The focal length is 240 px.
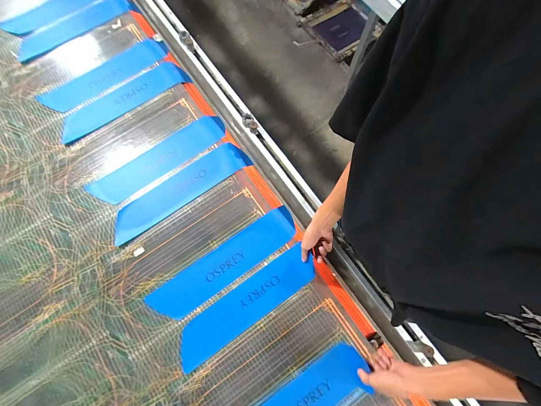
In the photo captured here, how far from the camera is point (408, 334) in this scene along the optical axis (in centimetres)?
61.6

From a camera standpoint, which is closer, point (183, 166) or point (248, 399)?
point (248, 399)

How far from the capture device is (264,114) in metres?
1.644

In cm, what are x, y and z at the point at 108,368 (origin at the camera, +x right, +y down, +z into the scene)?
(-43.0, 43.9, 63.5)

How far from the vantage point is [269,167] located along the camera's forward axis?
29.79 inches

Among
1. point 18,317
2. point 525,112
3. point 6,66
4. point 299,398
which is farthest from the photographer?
point 6,66

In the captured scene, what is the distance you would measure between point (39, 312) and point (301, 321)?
73.3 centimetres

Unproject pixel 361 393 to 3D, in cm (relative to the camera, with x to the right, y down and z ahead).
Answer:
(23.2, 48.4, 60.7)

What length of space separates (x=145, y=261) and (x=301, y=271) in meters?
0.455

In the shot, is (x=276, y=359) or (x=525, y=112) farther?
(x=276, y=359)

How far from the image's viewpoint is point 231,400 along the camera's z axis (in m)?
0.606

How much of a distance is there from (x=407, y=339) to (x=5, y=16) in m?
1.840

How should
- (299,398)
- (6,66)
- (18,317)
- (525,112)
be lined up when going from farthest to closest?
(6,66) → (18,317) → (299,398) → (525,112)

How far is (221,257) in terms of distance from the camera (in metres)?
0.694

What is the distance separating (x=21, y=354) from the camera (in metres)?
0.650

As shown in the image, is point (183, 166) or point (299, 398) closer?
point (299, 398)

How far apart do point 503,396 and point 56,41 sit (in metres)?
1.655

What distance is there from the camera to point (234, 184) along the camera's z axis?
75.0 centimetres

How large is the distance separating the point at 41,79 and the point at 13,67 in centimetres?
12.0

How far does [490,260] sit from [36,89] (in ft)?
4.334

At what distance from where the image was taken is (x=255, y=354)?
0.632 meters

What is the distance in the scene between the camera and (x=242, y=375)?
2.039 feet

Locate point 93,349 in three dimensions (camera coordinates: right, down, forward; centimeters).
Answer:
(-47.8, 39.7, 64.6)
